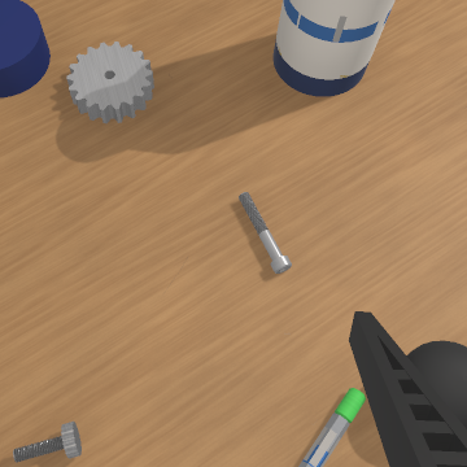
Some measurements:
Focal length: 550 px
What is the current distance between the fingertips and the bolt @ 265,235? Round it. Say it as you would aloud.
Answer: Fifteen centimetres
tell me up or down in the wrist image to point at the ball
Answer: Down
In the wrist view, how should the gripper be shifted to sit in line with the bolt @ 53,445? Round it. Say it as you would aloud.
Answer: Five centimetres left; eleven centimetres down
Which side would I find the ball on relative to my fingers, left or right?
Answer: Right
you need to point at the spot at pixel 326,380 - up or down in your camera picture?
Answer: Down
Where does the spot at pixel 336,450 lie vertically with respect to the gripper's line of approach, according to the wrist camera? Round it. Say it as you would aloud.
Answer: Twelve centimetres down
